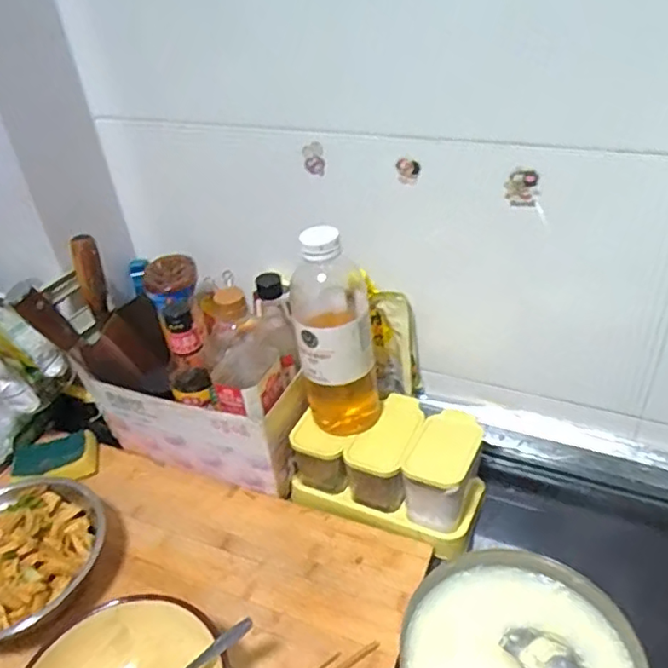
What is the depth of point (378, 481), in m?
0.656
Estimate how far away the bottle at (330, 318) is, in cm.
65.0
